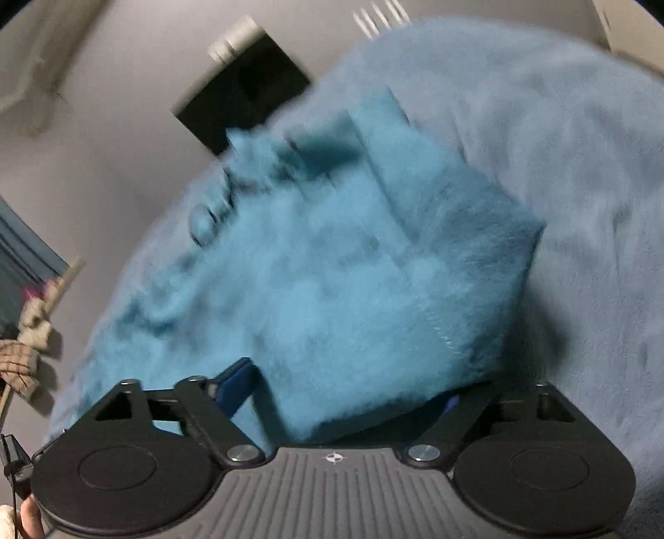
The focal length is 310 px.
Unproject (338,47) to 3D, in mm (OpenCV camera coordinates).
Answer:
(41, -1501, 1493)

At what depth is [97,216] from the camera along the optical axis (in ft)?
6.75

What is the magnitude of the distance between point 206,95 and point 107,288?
1.59 meters

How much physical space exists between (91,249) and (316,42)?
2238mm

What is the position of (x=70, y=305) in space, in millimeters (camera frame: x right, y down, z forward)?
(-1852, 106, 1629)

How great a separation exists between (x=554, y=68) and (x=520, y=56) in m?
0.07

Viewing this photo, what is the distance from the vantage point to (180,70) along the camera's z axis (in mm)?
1559

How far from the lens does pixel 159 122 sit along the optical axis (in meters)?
1.82

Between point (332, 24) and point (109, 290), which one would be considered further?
point (109, 290)

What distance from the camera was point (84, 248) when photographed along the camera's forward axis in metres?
1.87

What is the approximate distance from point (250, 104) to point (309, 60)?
47.7 centimetres

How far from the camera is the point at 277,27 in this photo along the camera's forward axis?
139.8cm

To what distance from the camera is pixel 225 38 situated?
1.44 meters

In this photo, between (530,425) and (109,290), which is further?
(109,290)

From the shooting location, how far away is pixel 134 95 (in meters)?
1.63

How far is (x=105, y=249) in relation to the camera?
2.05 m

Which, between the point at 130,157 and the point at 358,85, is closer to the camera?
the point at 358,85

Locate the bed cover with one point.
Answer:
(581, 207)
